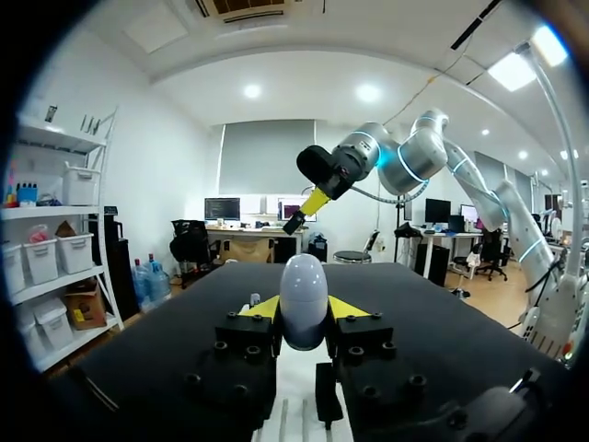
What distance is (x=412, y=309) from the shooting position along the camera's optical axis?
0.324 meters

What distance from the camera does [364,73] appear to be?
1.517 m

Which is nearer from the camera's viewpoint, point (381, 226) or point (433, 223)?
point (433, 223)

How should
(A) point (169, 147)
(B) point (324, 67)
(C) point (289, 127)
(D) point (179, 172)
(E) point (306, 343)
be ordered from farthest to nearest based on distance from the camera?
(C) point (289, 127), (D) point (179, 172), (A) point (169, 147), (B) point (324, 67), (E) point (306, 343)

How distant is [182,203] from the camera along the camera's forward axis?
2369 mm

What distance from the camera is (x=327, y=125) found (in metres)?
2.843

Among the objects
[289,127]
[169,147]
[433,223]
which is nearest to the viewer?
[169,147]

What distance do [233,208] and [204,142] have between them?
1.336m

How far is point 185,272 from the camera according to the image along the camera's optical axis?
7.481 feet

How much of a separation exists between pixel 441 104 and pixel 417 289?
8.625ft

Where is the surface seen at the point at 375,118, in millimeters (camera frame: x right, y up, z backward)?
(1117, 1661, -2557)

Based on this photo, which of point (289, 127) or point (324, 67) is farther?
point (289, 127)

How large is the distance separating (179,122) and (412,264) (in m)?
3.931

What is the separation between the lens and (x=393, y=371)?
0.048 meters

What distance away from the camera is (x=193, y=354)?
0.189 m

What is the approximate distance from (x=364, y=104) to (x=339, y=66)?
87.7 centimetres

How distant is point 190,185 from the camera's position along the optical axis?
8.213 feet

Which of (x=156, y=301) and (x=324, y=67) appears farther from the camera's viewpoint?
(x=324, y=67)

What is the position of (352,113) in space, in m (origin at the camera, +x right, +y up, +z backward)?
(0.731, 1.671, -2.517)

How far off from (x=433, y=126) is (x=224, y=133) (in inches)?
128.67

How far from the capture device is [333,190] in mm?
286

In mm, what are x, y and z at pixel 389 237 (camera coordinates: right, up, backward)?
(1375, -199, -2877)

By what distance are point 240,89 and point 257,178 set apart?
4.526ft
